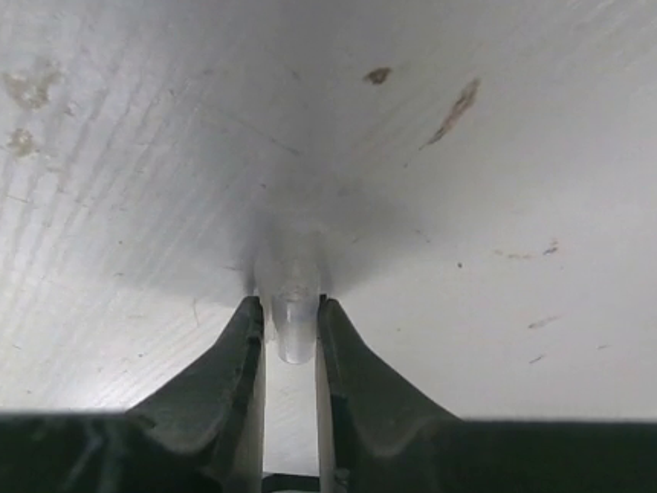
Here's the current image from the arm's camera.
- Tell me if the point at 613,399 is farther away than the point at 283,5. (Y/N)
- Y
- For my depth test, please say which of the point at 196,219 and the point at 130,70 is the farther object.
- The point at 196,219, by depth.
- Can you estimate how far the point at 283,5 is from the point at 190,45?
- Best guess: 0.6 in.
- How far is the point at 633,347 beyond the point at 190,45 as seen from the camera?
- My estimate is 4.6 in.
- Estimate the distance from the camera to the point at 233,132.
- Close to 3.9 in.
